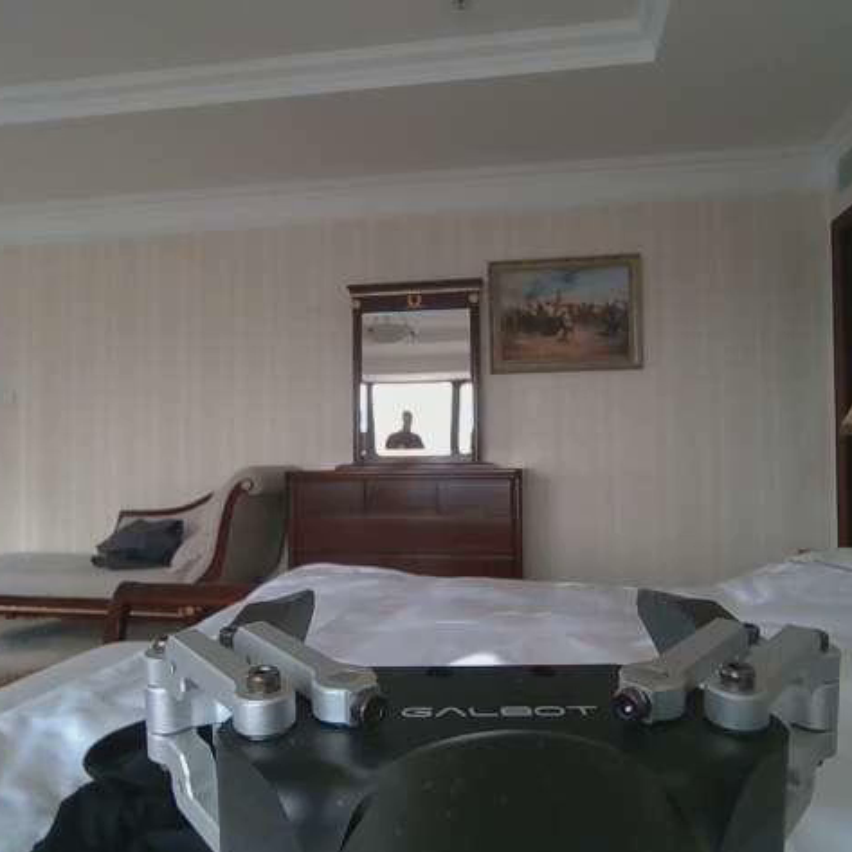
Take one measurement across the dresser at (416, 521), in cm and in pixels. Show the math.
True size ≈ 113.2 cm
Edges: (289, 521), (519, 521)
Size in pixels = 519 - 289 = 230 px
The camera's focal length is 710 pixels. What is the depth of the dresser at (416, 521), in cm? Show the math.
Distance from the camera = focal length · true size / size in pixels = 710 · 113.2 / 230 = 349.4 cm
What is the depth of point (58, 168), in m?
3.731
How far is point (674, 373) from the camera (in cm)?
369.3
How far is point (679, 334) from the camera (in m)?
3.693
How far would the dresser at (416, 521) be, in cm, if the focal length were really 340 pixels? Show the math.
Distance from the camera = focal length · true size / size in pixels = 340 · 113.2 / 230 = 167.3 cm
